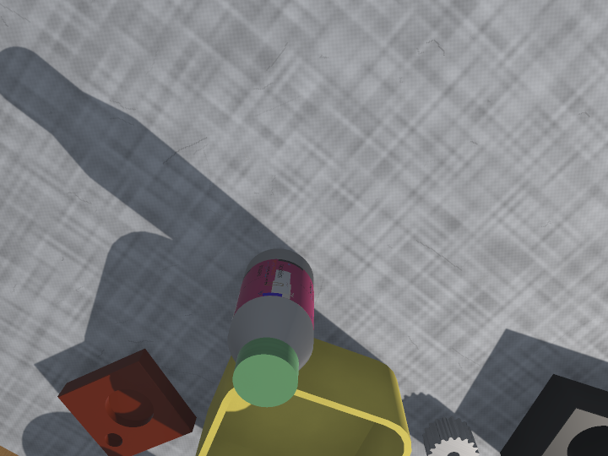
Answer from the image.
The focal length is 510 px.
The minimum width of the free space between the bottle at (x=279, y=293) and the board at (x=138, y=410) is 8.4 cm.
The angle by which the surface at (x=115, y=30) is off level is 0 deg.
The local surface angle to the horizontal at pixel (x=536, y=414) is 90 deg.
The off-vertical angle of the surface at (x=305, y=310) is 0 deg.
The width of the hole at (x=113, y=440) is 1.3 cm.
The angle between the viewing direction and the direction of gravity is 23 deg.
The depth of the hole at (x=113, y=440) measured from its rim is 0.6 cm.
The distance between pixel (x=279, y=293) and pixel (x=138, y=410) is 16.7 cm.
